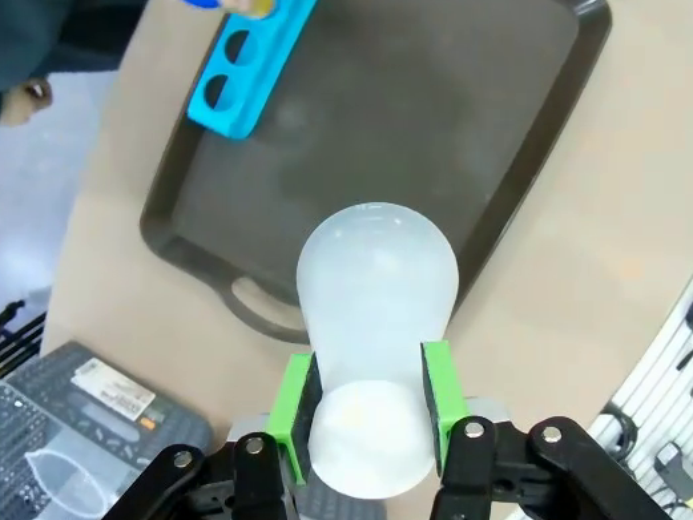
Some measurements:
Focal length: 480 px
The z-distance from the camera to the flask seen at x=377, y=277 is 192 mm.
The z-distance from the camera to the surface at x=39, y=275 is 1496 mm.
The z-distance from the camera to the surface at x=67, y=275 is 469 mm.
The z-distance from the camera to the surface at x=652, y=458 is 633 mm.
